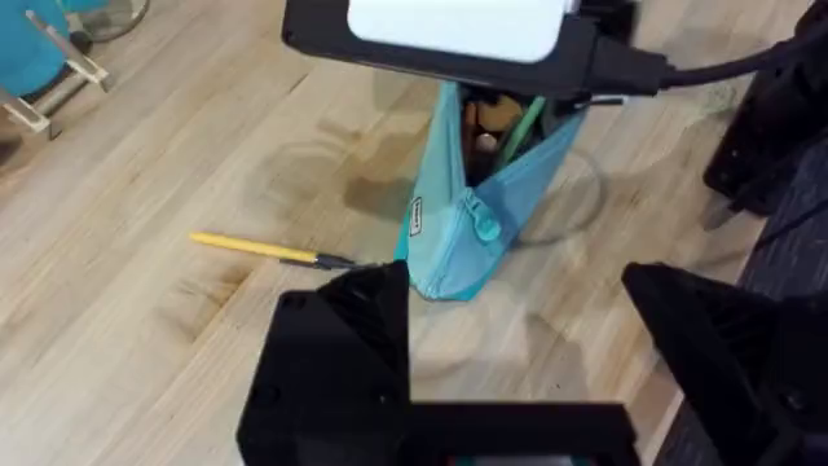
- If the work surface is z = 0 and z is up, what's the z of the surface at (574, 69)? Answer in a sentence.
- The surface at (574, 69) is 261 mm above the work surface.
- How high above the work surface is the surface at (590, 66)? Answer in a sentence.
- Relative to the work surface, the height of the surface at (590, 66) is 261 mm.
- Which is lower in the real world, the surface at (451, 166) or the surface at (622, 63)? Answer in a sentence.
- Of the surface at (451, 166) and the surface at (622, 63), the surface at (451, 166) is lower.
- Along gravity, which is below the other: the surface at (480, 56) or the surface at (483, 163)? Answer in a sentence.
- The one that's lower is the surface at (483, 163).
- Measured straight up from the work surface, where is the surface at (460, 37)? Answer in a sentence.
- Measured up from the work surface, the surface at (460, 37) is at 259 mm.
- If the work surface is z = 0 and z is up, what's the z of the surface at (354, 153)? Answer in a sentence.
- The surface at (354, 153) is 0 mm above the work surface.
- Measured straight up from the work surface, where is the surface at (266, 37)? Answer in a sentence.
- Measured up from the work surface, the surface at (266, 37) is at 0 mm.
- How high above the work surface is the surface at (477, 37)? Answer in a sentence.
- Measured up from the work surface, the surface at (477, 37) is at 261 mm.
